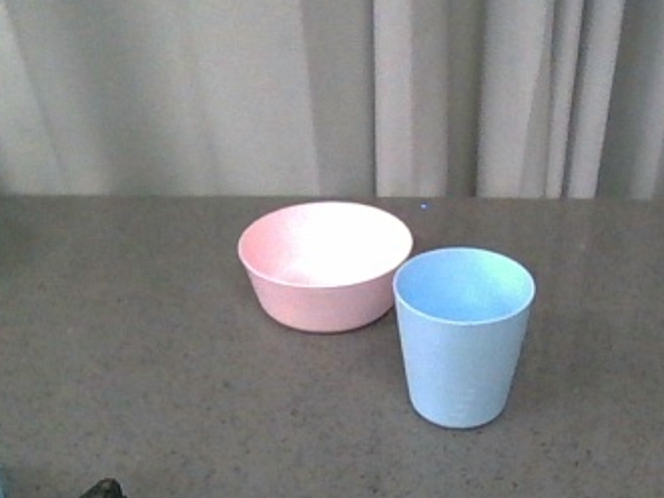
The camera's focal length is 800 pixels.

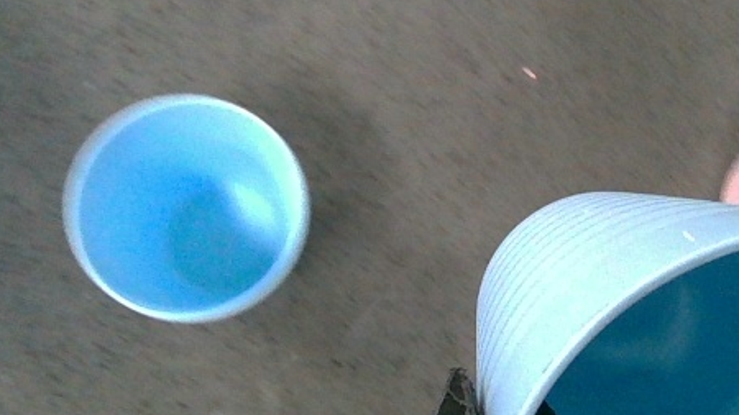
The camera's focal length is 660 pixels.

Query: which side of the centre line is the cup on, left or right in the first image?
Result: Right
